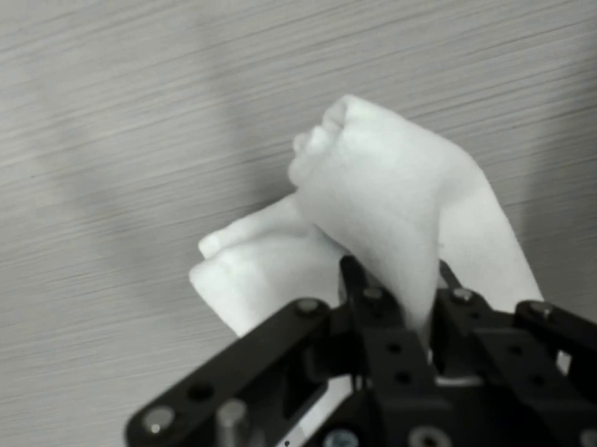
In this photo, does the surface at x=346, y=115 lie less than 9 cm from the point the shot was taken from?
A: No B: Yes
A
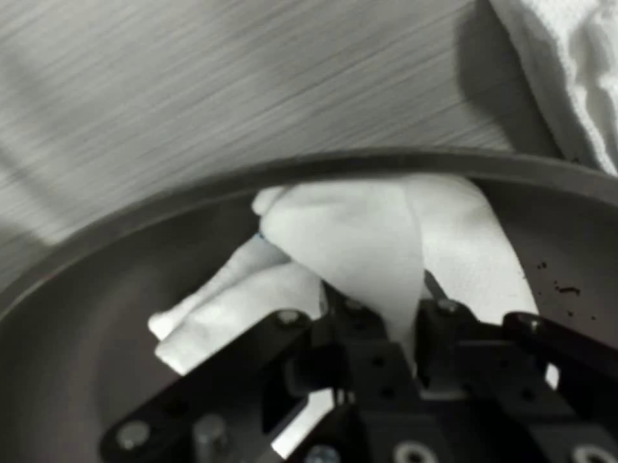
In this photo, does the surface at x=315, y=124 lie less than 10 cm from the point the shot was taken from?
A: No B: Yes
A
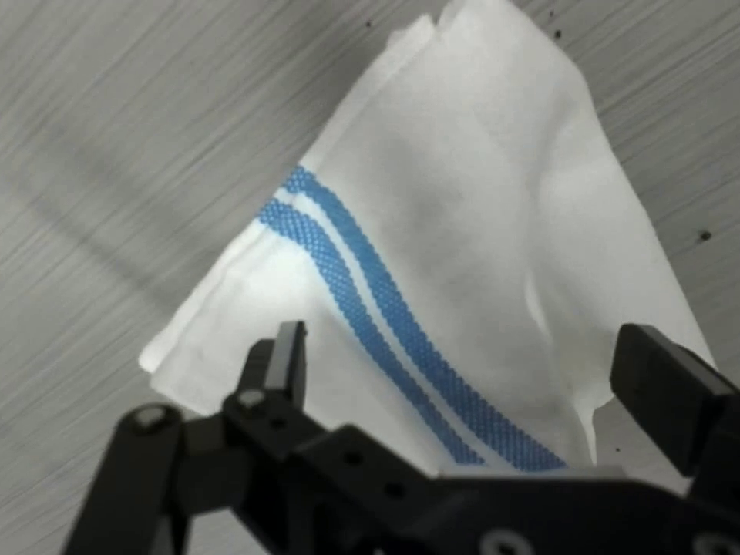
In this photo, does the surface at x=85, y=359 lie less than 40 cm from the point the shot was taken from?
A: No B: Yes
B
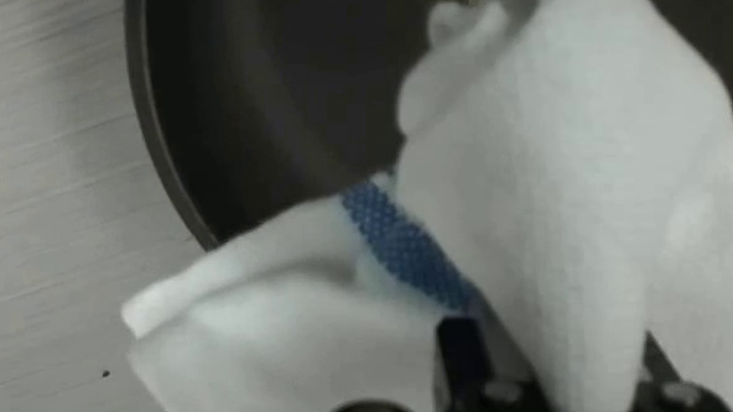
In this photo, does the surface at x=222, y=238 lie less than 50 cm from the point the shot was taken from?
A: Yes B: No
A
